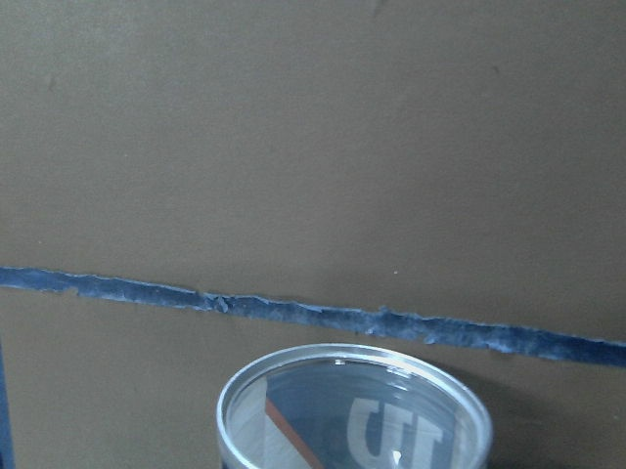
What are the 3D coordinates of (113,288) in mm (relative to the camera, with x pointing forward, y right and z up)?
(183, -80, -21)

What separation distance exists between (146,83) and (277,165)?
56mm

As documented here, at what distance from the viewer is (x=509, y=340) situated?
6.04 inches

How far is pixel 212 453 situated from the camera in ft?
0.616

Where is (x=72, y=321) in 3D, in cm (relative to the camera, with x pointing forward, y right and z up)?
(19.0, -10.1, -3.6)

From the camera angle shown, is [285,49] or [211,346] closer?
[285,49]

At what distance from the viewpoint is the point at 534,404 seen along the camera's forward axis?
0.156 metres

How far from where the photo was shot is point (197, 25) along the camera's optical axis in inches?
6.13

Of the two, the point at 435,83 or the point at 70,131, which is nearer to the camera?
the point at 435,83

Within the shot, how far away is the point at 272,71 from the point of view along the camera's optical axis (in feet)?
0.503

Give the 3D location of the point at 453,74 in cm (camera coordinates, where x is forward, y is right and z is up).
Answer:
(14.2, 4.4, 5.1)

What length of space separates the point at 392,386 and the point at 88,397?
0.132 m

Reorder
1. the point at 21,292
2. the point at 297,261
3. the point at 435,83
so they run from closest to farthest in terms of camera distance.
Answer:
the point at 435,83
the point at 297,261
the point at 21,292

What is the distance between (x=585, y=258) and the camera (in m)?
0.144

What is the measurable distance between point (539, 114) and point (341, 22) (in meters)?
0.068

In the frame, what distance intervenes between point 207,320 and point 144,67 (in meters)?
0.096

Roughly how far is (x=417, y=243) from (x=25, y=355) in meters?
0.175

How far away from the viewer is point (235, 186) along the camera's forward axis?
0.164 m

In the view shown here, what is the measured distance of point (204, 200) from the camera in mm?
167

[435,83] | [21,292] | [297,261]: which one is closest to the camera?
[435,83]

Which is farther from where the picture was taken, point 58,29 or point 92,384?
point 92,384

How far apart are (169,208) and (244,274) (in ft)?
0.122

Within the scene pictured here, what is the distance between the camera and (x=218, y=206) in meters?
0.167
